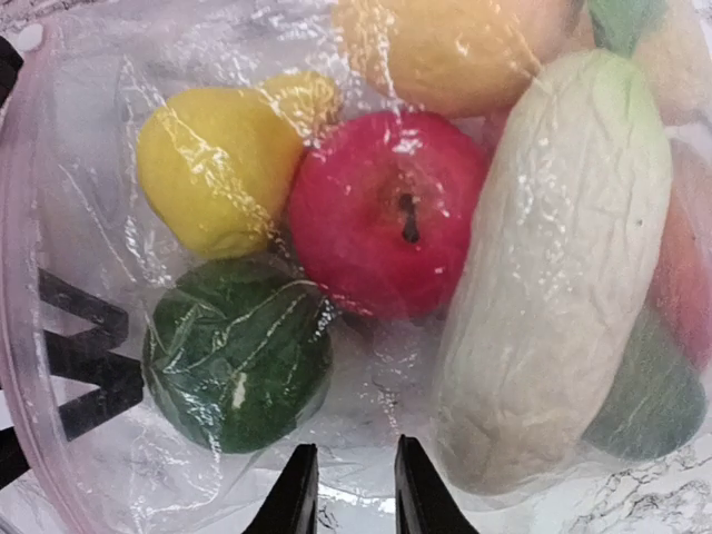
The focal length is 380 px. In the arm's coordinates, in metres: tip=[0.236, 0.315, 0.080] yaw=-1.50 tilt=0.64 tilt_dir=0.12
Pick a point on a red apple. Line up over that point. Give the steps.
Red apple: at (384, 199)
Going straight down, the gripper lands at: (358, 404)
Error right in the image ≈ 0.008 m
Error up in the image ≈ 0.071 m
Image right, in the arm's axes = (cos(yaw), sin(yaw)) = (cos(-1.50), sin(-1.50)) = (0.071, -0.997)
Image up, in the arm's axes = (-sin(yaw), cos(yaw)) = (0.997, 0.071)
Move = error right × image right + error up × image up = 0.008 × (0.071, -0.997) + 0.071 × (0.997, 0.071) = (0.071, -0.003) m
Target = tip + move = (0.236, 0.315) + (0.071, -0.003) = (0.307, 0.312) m
Distance to move = √(0.071² + (-0.003)²) = 0.071 m
Lined up already (within 0.02 m)? 0.071 ≥ 0.02, so no
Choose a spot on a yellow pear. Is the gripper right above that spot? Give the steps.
Yellow pear: at (218, 150)
Going straight down, the gripper lands at: (358, 404)
Error right in the image ≈ -0.041 m
Error up in the image ≈ 0.086 m
Image right, in the arm's axes = (cos(yaw), sin(yaw)) = (cos(-1.50), sin(-1.50)) = (0.071, -0.997)
Image up, in the arm's axes = (-sin(yaw), cos(yaw)) = (0.997, 0.071)
Move = error right × image right + error up × image up = -0.041 × (0.071, -0.997) + 0.086 × (0.997, 0.071) = (0.083, 0.047) m
Target = tip + move = (0.236, 0.315) + (0.083, 0.047) = (0.319, 0.362) m
Distance to move = √(0.083² + 0.047²) = 0.095 m
Lined up (within 0.02 m)? 0.095 ≥ 0.02, so no
